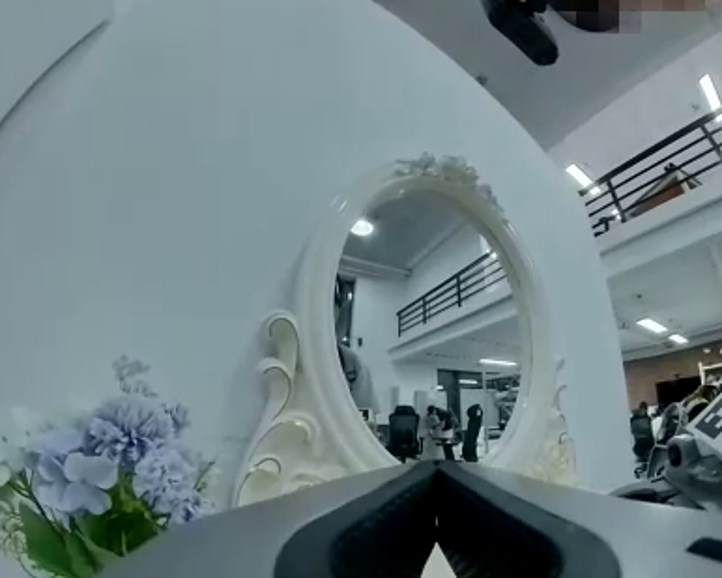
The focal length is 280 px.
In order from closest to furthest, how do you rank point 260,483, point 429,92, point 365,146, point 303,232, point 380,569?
point 380,569
point 260,483
point 303,232
point 365,146
point 429,92

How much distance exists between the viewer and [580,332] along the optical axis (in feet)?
2.16

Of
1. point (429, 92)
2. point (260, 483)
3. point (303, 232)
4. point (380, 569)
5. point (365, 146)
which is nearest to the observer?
point (380, 569)

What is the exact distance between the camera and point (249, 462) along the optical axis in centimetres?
30.2

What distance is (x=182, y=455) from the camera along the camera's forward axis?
17.7 centimetres

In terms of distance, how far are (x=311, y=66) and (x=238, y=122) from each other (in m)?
0.25

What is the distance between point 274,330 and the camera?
367 mm

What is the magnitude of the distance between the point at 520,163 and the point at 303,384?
928 mm

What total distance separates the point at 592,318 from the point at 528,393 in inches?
19.05

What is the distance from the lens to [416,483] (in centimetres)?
8.7

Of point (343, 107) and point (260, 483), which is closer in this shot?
point (260, 483)

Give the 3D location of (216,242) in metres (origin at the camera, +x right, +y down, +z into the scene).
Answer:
(-0.203, -0.066, 0.393)

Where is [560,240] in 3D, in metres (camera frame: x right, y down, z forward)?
(0.635, -0.176, 0.767)

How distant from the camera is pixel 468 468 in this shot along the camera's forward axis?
0.09 m

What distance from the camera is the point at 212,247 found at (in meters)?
0.39

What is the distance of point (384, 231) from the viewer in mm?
532

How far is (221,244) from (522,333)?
2.002ft

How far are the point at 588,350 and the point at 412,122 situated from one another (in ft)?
2.65

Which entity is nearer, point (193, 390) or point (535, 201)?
point (193, 390)

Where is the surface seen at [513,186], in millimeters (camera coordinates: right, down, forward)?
(431, -316, 728)

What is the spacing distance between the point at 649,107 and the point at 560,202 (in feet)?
13.21

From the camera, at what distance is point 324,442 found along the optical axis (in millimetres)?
340
